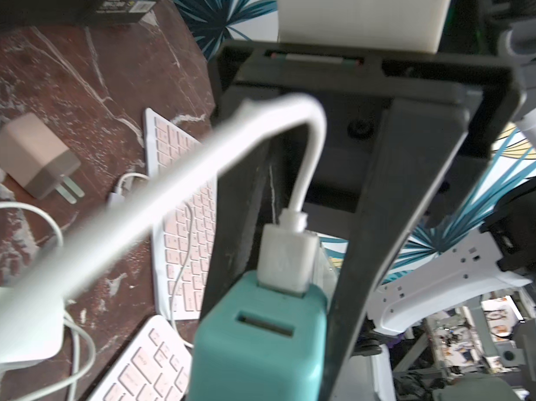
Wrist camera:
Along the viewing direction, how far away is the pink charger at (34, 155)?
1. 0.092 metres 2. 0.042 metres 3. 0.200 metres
3
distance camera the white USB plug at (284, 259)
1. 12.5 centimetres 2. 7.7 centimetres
2
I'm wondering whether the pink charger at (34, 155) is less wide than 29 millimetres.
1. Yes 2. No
2
